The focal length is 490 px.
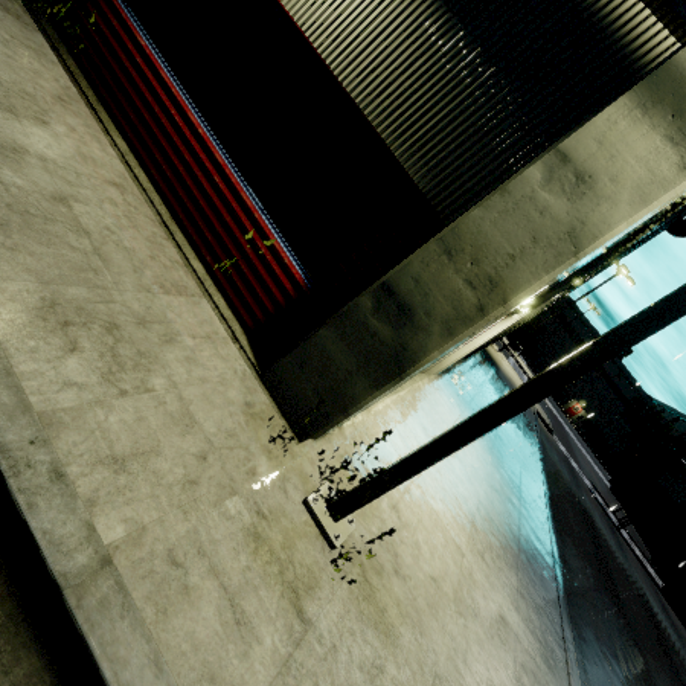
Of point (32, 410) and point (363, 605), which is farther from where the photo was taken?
point (363, 605)

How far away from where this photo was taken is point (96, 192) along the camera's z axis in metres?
4.88

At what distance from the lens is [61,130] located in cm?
506

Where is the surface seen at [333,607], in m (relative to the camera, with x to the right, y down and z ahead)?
(-0.08, 2.17, 3.94)

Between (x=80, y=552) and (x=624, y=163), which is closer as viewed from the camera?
(x=80, y=552)

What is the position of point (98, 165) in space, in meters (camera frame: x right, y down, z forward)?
(-2.64, -1.90, 5.24)

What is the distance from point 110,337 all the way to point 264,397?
178cm

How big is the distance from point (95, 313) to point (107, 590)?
2.11 meters

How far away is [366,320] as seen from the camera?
512 centimetres

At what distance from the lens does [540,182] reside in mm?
4520

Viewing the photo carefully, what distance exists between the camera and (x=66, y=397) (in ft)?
10.1

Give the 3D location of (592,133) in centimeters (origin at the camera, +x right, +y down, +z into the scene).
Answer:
(218, -183, 437)

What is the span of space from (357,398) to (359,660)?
2.36m

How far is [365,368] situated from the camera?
514cm

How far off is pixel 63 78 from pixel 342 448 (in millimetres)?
5537

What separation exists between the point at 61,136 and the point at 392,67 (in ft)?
11.4

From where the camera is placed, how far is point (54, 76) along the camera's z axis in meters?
5.65

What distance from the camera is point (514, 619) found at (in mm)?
7014

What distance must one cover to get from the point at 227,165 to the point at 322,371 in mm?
2758

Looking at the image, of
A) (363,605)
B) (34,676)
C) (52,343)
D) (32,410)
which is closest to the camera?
(34,676)

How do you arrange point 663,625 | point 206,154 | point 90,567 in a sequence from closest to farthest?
1. point 90,567
2. point 206,154
3. point 663,625

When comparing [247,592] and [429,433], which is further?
[429,433]

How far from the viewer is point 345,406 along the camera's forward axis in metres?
5.23
